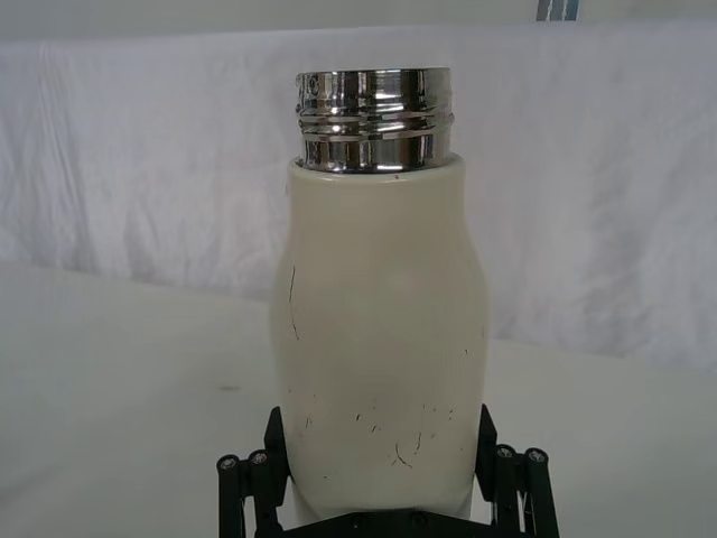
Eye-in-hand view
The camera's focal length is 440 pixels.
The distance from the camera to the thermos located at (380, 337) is 118 mm.
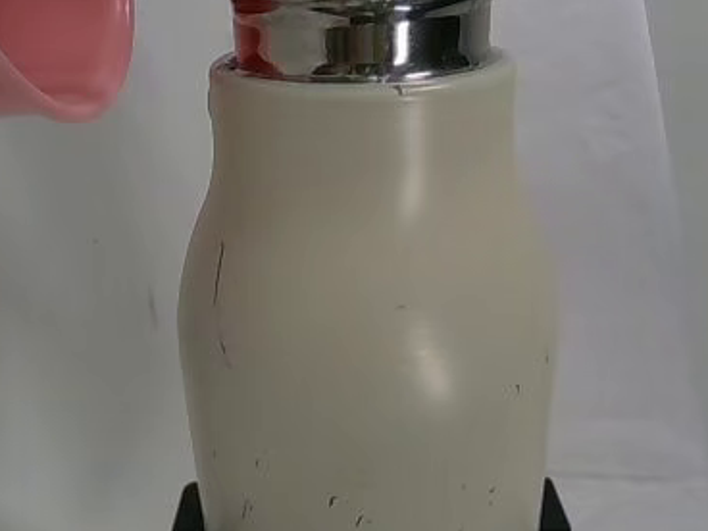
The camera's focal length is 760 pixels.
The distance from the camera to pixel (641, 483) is 523 mm.
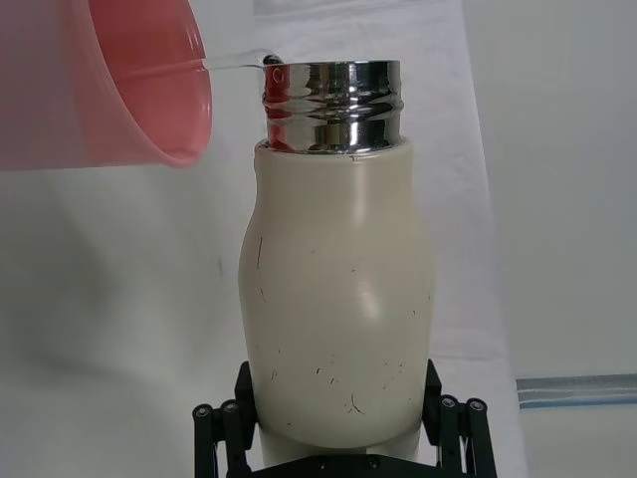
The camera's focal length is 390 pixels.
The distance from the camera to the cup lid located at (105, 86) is 89 mm.
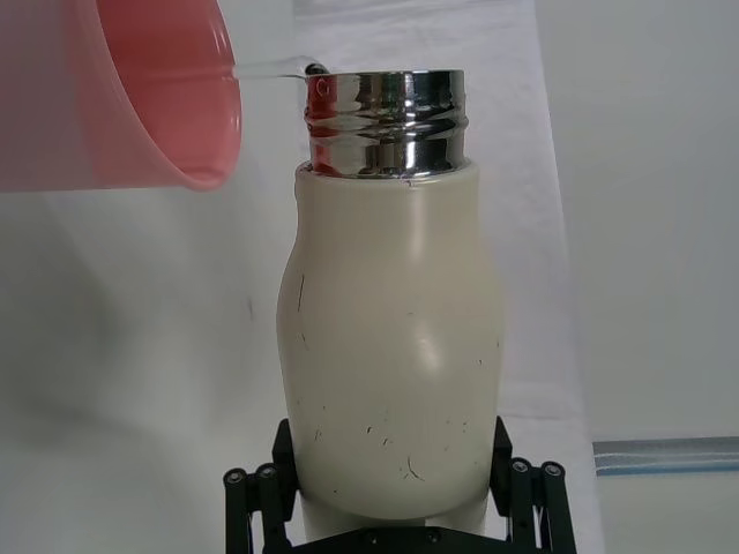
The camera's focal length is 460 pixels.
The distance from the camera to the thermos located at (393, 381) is 121 mm.
